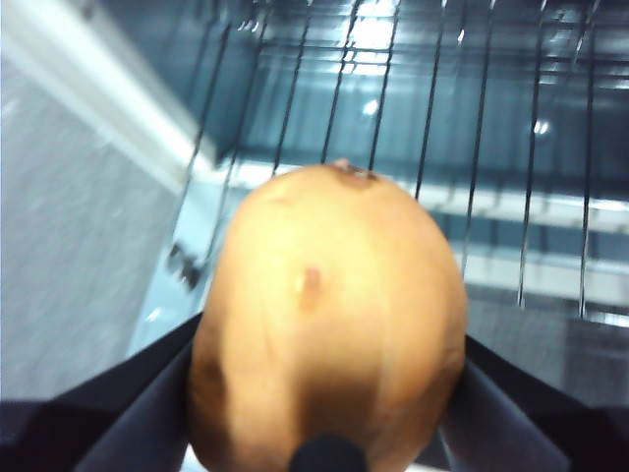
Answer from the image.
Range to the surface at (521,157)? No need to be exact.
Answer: roughly 25 centimetres
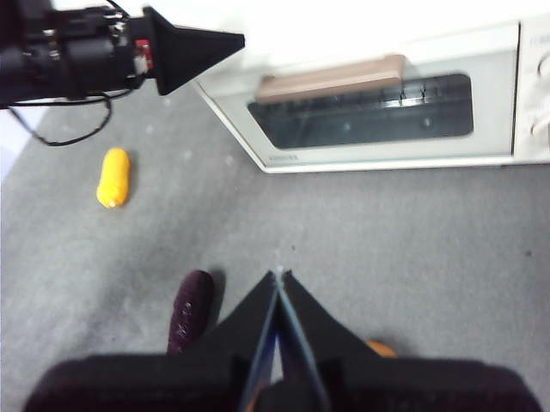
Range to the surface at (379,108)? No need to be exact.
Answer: roughly 38 centimetres
